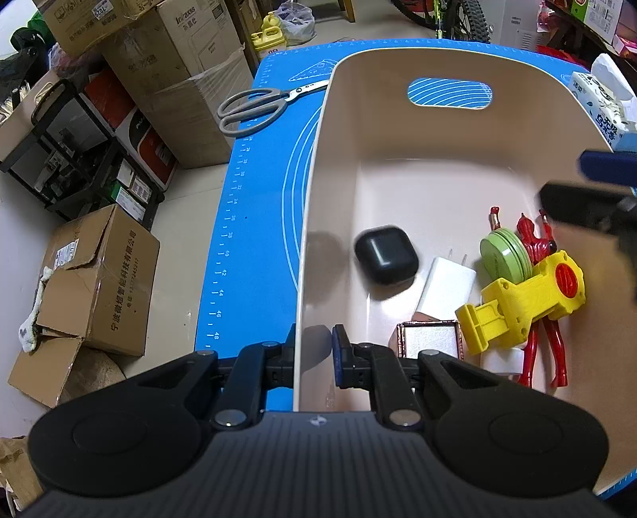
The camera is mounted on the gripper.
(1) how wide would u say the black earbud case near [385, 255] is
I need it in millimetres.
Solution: About 43 millimetres.
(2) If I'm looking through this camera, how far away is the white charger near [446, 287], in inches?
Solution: About 7.7 inches.
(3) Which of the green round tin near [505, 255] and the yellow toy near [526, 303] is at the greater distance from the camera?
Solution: The green round tin.
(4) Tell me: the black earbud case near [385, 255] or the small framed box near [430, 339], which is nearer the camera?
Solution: The small framed box.
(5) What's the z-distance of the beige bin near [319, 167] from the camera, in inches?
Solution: About 5.8 inches.
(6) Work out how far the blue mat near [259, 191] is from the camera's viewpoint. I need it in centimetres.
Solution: About 29.5 centimetres.
